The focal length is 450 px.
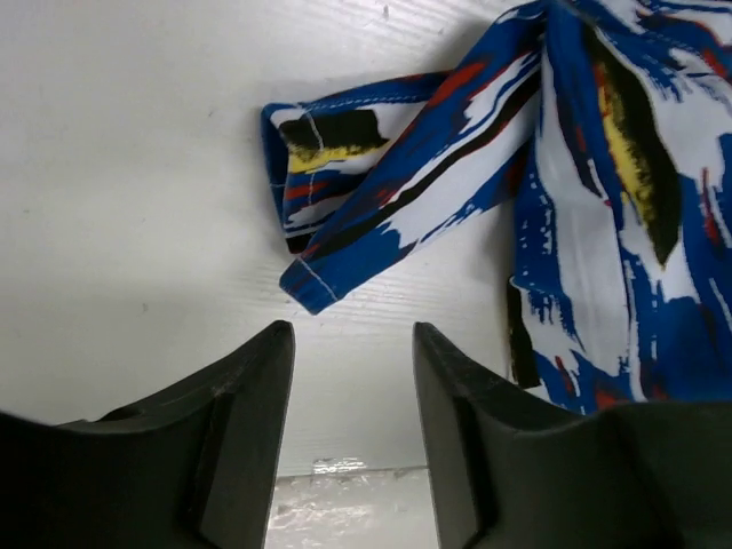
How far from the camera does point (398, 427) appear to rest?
1.018 ft

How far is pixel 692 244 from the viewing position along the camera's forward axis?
228 millimetres

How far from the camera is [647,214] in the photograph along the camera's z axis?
0.219 metres

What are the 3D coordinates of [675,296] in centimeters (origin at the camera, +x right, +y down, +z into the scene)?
(16.2, 0.8, 23.5)

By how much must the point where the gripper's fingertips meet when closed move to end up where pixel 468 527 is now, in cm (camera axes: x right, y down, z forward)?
(2.3, 2.7, -7.2)

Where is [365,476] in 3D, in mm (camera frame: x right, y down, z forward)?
(-3, 139, 318)

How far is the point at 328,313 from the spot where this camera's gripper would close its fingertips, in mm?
109

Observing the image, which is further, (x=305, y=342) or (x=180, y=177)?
(x=305, y=342)

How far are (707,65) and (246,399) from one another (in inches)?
11.65

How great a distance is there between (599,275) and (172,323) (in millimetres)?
223

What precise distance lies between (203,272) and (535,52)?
0.195 meters

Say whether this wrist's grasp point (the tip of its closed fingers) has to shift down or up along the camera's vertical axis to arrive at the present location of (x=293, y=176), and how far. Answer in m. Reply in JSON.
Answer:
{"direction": "up", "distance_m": 0.061}

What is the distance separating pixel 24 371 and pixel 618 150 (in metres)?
0.302

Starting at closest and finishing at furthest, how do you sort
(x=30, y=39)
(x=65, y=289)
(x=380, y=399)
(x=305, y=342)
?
(x=30, y=39)
(x=65, y=289)
(x=305, y=342)
(x=380, y=399)

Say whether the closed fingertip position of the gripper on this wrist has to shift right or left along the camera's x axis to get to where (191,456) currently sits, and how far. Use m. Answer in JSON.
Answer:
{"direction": "left", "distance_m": 0.021}

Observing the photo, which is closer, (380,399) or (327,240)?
(327,240)

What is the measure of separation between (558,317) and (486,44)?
6.08 inches

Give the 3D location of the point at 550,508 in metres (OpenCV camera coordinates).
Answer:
(0.019, 0.024, 0.047)

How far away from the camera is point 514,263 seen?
11.42 inches

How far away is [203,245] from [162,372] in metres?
0.074

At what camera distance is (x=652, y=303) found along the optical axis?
23.4cm

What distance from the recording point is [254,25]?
19.0cm

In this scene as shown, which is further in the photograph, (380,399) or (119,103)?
(380,399)

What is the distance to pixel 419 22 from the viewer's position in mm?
213

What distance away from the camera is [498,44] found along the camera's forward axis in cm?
20.5

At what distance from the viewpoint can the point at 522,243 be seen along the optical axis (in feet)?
0.847

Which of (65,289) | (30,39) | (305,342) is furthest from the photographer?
(305,342)
